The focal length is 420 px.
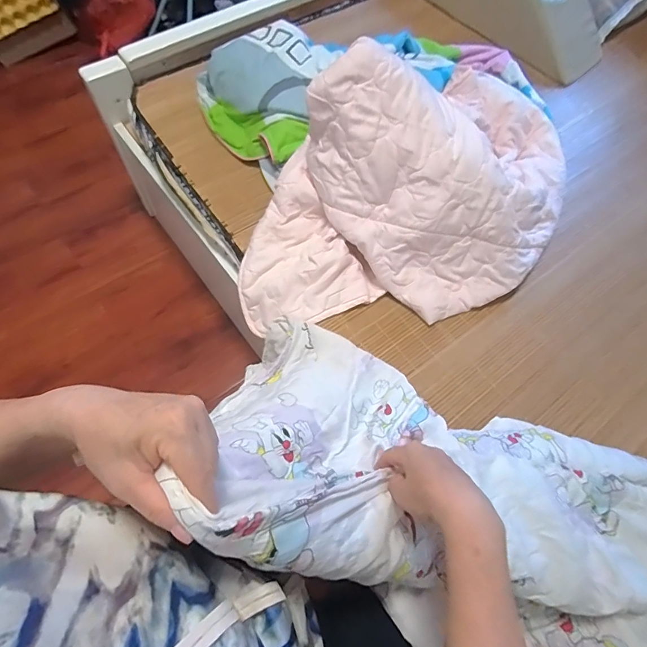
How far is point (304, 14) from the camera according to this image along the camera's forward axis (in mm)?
1176

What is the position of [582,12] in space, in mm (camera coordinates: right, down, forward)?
(685, -823, 1111)

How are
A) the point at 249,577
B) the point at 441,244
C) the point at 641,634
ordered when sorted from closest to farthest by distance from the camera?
the point at 249,577, the point at 641,634, the point at 441,244

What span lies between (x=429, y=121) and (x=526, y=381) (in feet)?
1.611

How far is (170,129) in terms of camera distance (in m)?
0.958

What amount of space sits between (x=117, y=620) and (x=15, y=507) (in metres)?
0.106

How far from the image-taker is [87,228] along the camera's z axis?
132.5 cm

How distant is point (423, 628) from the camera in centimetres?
50.8

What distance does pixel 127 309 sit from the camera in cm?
124.9

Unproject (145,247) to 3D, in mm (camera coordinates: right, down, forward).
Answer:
(-554, -237, 1310)

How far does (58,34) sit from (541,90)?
1.760m

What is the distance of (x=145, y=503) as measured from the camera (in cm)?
27.6

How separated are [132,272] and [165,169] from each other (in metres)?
0.463

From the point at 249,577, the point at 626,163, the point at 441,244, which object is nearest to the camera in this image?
the point at 249,577

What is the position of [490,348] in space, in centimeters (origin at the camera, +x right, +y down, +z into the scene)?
(31.9, 4.8, 80.0)

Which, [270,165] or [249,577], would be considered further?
[270,165]

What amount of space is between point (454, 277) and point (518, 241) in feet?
0.442

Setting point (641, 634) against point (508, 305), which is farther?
point (508, 305)

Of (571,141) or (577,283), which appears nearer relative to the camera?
(577,283)

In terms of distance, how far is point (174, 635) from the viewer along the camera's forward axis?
0.275 m

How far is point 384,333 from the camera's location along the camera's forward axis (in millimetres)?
795

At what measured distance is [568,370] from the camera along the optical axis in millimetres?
794

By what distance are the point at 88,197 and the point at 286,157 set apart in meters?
0.864
